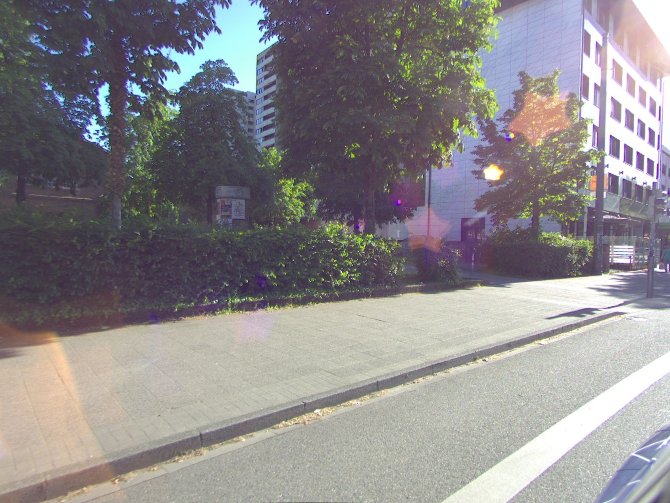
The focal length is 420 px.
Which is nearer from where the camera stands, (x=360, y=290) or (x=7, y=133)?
(x=360, y=290)

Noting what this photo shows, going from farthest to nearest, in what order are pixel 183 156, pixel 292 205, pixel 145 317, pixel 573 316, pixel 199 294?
pixel 292 205, pixel 183 156, pixel 573 316, pixel 199 294, pixel 145 317

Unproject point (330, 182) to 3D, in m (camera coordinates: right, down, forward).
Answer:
(-0.36, -4.34, 27.32)

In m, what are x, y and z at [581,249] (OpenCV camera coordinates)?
(12.44, -0.09, 21.80)

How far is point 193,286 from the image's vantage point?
7.44m

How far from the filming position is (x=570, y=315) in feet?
28.6

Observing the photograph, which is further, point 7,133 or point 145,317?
point 7,133

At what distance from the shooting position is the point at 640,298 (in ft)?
40.5

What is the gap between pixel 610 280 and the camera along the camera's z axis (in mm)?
17618

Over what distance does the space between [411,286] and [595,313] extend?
4.15 m

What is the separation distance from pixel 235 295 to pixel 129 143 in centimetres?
349

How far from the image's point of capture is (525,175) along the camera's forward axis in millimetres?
19470

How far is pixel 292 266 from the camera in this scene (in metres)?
8.89

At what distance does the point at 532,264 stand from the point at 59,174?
64.9 ft

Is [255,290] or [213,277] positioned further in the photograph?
[255,290]

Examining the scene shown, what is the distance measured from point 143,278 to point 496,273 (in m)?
14.6

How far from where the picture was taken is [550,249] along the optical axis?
18545 millimetres

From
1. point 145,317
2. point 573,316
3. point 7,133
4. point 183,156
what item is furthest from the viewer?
point 183,156

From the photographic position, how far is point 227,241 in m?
8.00

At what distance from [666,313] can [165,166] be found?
1784 cm

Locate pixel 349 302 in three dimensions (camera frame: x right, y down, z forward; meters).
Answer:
(0.31, 1.07, 9.10)

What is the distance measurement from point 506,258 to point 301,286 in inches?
519

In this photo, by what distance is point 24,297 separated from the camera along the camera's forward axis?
5673 millimetres
